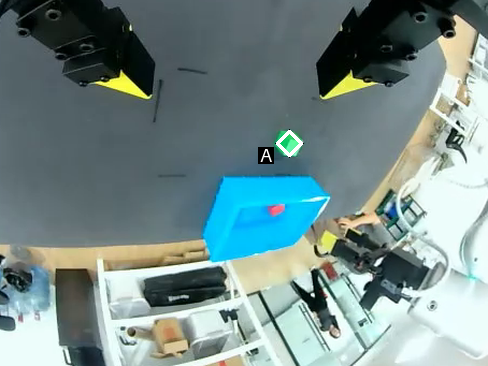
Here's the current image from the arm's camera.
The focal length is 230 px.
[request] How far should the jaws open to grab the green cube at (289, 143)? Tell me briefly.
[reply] Around 1.7 inches, I'd say.
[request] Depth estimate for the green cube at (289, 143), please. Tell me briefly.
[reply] Depth: 14.0 inches.
